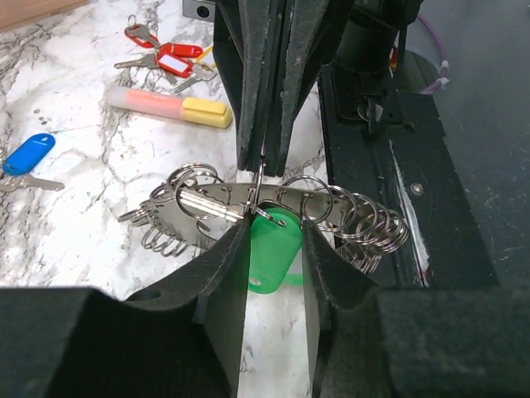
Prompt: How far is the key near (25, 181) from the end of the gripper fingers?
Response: 25.1 cm.

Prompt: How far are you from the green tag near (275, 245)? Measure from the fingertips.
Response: 0.7 cm.

